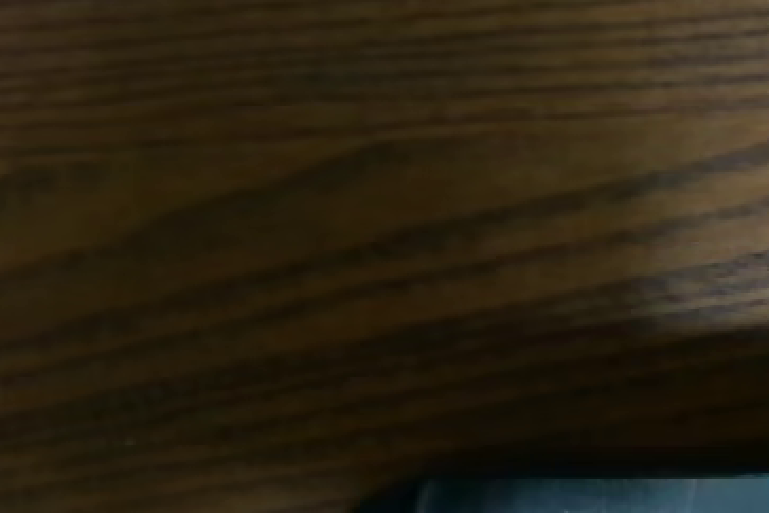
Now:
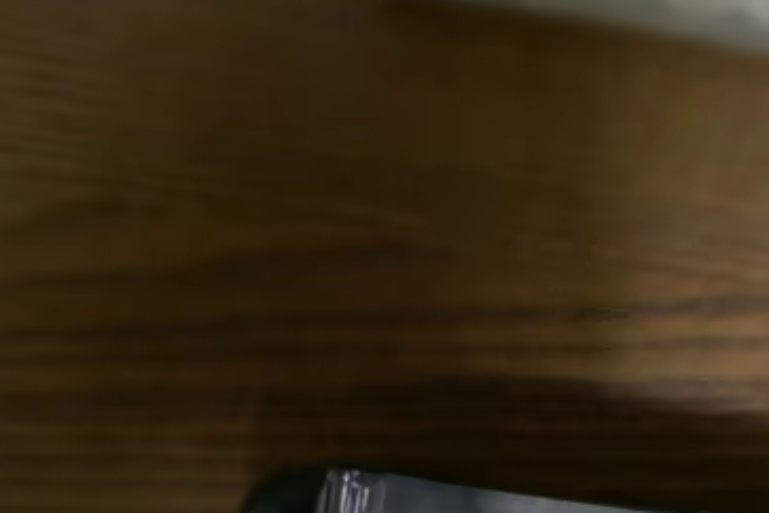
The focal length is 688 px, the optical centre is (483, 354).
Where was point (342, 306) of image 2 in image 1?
[331, 242]
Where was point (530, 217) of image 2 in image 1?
[545, 76]
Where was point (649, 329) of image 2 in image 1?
[728, 190]
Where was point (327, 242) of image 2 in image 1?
[296, 166]
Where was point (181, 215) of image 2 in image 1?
[116, 171]
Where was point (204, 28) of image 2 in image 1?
out of view
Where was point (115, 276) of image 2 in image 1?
[59, 263]
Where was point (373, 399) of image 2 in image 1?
[395, 350]
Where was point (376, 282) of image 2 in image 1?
[367, 204]
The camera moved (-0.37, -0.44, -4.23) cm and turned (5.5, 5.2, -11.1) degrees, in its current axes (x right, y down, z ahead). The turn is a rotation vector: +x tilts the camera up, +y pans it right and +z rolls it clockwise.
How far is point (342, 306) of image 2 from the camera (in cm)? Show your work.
In image 1: (331, 242)
Lens distortion: small
Without the rotation = (331, 242) rotated by (-5.5, -5.2, 11.1) degrees = (285, 273)
Parallax in x = 285 - 342 = -57 px
Pixels from centre = 285 - 483 = -198 px
Depth = (focal length × move right - pixels from centre × move ahead) / parallax = (688 × (-0.37) - (-198) × (-4.23)) / (-57) = (-254.56 - 837.54) / (-57) = -1092.1 / (-57) = 19.2 cm
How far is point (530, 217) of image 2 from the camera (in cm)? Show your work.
In image 1: (545, 76)
Lens distortion: small
Without the rotation = (545, 76) rotated by (-5.5, -5.2, 11.1) degrees = (526, 162)
Parallax in y = 162 - 217 = -55 px
Pixels from centre = 162 - 354 = -192 px
Depth = (focal length × move down - pixels from centre × move ahead) / parallax = (688 × (-0.44) - (-192) × (-4.23)) / (-55) = (-302.72 - 812.16) / (-55) = -1114.88 / (-55) = 20.3 cm
